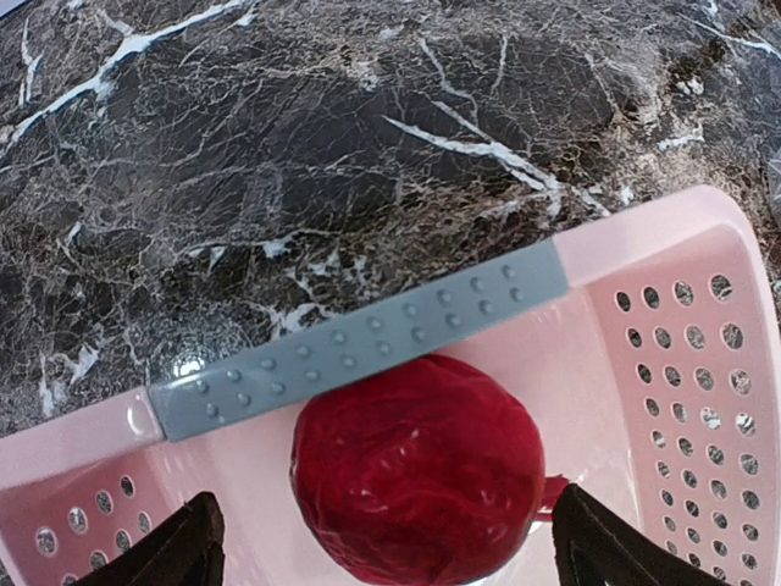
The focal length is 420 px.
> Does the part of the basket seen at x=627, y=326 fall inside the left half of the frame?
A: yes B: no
B
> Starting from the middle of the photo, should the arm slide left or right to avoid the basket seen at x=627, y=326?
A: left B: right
A
